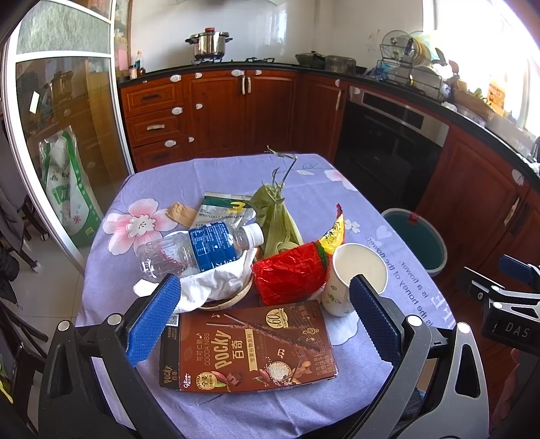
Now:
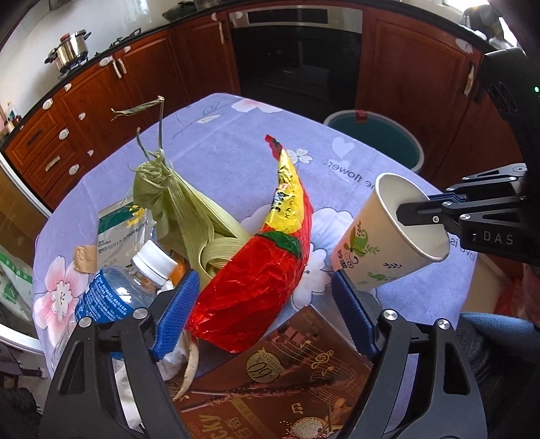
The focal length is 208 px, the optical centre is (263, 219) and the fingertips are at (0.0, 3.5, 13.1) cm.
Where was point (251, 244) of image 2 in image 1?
[308, 245]
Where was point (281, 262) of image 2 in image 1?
[316, 263]
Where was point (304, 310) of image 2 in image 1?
[314, 301]
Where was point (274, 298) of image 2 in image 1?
[303, 281]
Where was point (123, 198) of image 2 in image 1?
[229, 194]
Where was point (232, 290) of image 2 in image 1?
[288, 262]
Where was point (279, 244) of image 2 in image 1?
[319, 254]
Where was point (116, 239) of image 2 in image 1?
[216, 214]
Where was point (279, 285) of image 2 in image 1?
[309, 275]
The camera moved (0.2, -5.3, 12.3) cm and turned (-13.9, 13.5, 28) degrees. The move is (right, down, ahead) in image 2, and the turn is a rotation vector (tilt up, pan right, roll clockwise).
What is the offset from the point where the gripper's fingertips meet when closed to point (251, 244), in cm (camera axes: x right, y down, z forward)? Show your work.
Same point in image 1: (308, 245)
Lens distortion: small
Corrected for the turn = (308, 245) rotated by (13.9, -13.5, -28) degrees = (255, 184)
Disparity in y = 184 − 244 = -60 px
Pixels from centre = 184 − 219 = -35 px
Depth = (focal length × move down − pixels from centre × move ahead) ÷ disparity = (208 × (-5.3) − (-35) × 12.3) ÷ (-60) = (-1102.4 − (-430.5)) ÷ (-60) = -671.9 ÷ (-60) = 11.2 cm
Right of the camera = (x − centre x) × depth ÷ focal length = (251 − 263) × 11.2 ÷ 208 = -0.6 cm
Down from the camera = (y − centre y) × depth ÷ focal length = (244 − 219) × 11.2 ÷ 208 = 1.3 cm
From the fingertips = (right, down, depth) − fingertips = (-0.6, 1.3, 11.2) − (0.0, 3.5, 13.1) = (-0.6, -2.2, -1.9) cm
Would the fingertips close on that exact spot? no
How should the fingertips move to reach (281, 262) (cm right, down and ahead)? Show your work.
Same point in image 1: (316, 263)
Lens distortion: small
Corrected for the turn = (316, 263) rotated by (13.9, -13.5, -28) degrees = (269, 196)
Disparity in y = 196 − 262 = -66 px
Pixels from centre = 196 − 219 = -23 px
Depth = (focal length × move down − pixels from centre × move ahead) ÷ disparity = (208 × (-5.3) − (-23) × 12.3) ÷ (-66) = (-1102.4 − (-282.9)) ÷ (-66) = -819.5 ÷ (-66) = 12.4 cm
Right of the camera = (x − centre x) × depth ÷ focal length = (281 − 263) × 12.4 ÷ 208 = 1.1 cm
Down from the camera = (y − centre y) × depth ÷ focal length = (262 − 219) × 12.4 ÷ 208 = 2.6 cm
From the fingertips = (right, down, depth) − fingertips = (1.1, 2.6, 12.4) − (0.0, 3.5, 13.1) = (1.1, -0.9, -0.7) cm
Would the fingertips close on that exact spot? maybe
